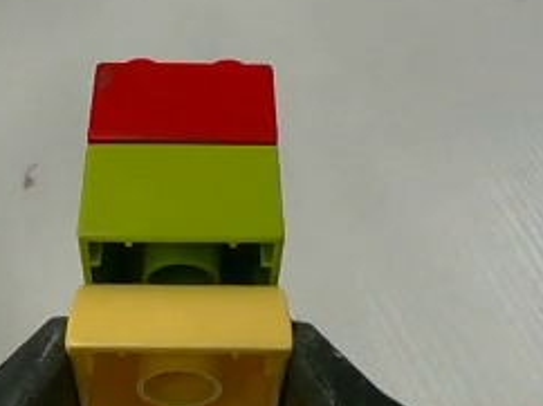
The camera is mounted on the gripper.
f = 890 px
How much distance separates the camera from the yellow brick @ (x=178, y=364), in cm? That's 12.8 cm.
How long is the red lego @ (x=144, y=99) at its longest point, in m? It measures roughly 0.031 m.
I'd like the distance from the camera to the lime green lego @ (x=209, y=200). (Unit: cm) Close to 13.8 cm.
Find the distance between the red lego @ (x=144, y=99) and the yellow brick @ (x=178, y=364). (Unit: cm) Straight line: 4.7 cm.
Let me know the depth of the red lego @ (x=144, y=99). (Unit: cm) The red lego @ (x=144, y=99) sits about 15.0 cm away.
